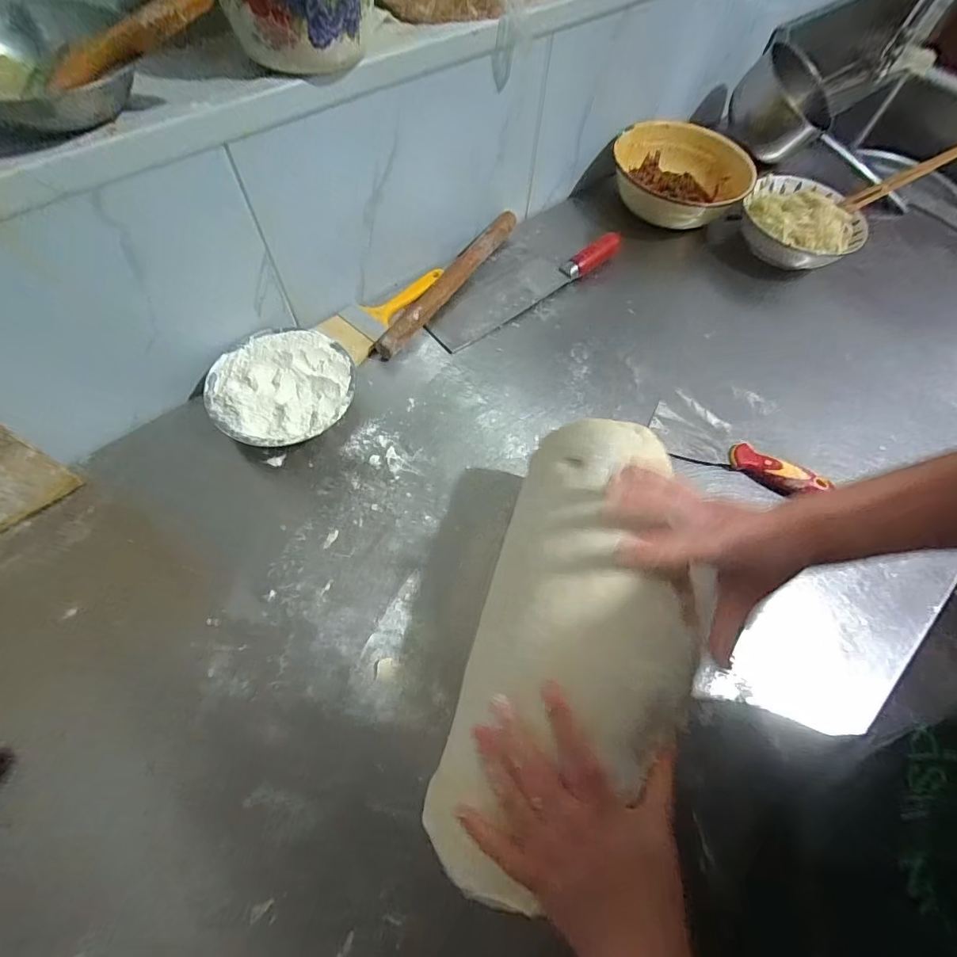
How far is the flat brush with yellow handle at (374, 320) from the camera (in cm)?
58.9
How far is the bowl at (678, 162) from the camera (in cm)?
71.6
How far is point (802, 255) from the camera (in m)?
0.66
